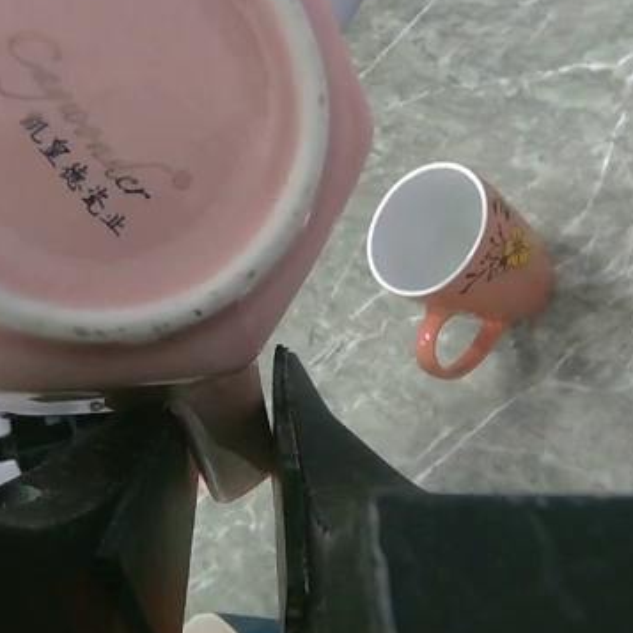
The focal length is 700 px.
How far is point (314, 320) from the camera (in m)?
0.59
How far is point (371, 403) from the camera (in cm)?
51.7
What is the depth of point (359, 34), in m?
0.68
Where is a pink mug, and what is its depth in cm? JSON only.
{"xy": [55, 96], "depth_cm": 7.9}
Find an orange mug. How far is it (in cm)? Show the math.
Pixel: (449, 247)
Edge pixels: (388, 194), (504, 330)
Span in pixels = sqrt((504 - 388)^2 + (330 - 194)^2) = 179 px
Actual span: about 11.1 cm
Depth = focal length * actual span / span in pixels = 700 * 11.1 / 179 = 43.4 cm
